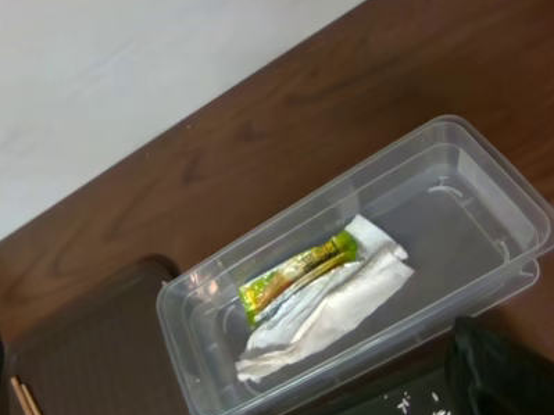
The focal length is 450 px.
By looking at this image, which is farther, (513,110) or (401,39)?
(401,39)

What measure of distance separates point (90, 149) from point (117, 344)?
0.27 metres

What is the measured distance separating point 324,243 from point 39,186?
1.381ft

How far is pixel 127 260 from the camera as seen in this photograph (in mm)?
574

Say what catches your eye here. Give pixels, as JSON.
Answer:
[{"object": "clear tub", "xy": [472, 192]}]

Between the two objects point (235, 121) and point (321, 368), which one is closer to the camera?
point (321, 368)

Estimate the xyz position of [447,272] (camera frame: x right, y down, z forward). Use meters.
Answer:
(0.154, 0.059, 0.439)

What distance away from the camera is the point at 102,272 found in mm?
580

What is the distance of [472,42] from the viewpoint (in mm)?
520

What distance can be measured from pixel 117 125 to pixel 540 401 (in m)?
0.59

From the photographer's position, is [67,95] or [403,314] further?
[67,95]

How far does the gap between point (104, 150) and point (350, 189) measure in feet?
1.19

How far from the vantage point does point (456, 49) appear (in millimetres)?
523

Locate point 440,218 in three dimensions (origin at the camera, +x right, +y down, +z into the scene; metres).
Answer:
(0.155, 0.010, 0.458)

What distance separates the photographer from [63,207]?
649mm

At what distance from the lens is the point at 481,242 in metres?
0.44

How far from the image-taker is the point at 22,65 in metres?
0.46

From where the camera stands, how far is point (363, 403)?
0.42 meters
